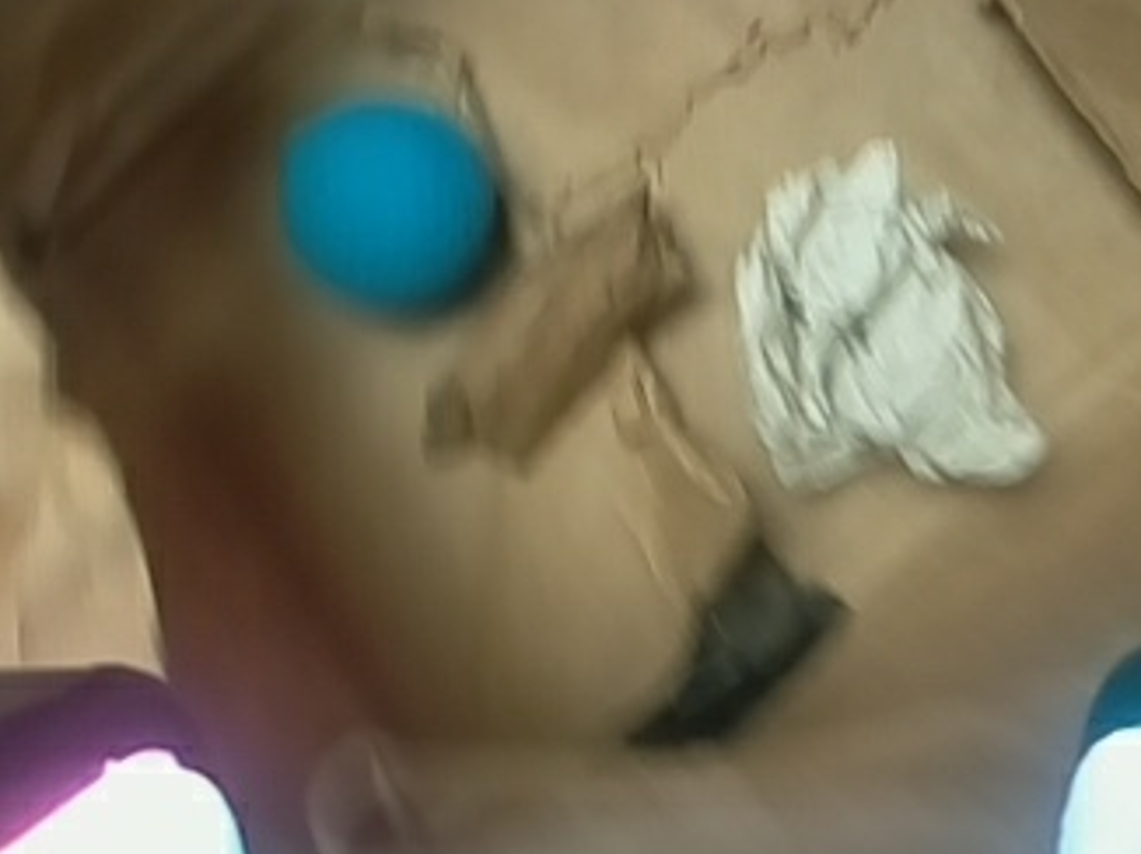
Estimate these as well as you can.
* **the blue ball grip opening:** 1.7 in.
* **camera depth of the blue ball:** 8.6 in.
